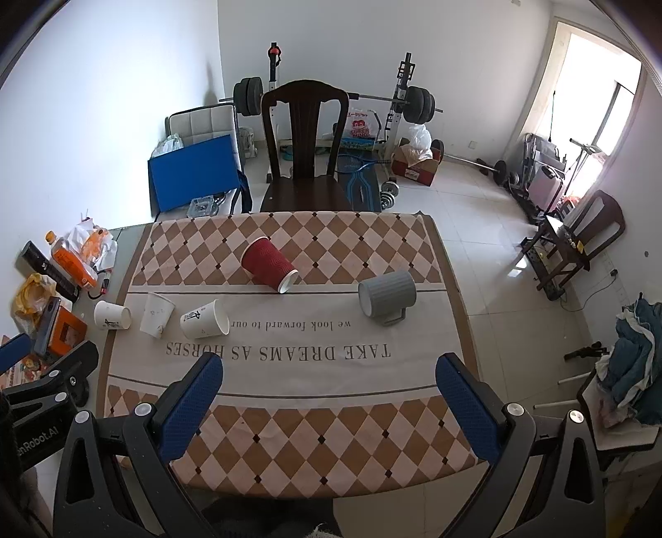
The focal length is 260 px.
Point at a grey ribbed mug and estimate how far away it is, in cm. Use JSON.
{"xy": [384, 296], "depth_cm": 49.8}
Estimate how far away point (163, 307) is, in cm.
47.3
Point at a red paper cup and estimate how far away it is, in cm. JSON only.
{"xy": [263, 260], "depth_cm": 53.1}
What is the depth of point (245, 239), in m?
0.650
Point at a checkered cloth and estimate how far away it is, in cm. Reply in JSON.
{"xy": [346, 247], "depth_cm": 65.4}
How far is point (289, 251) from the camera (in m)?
0.636
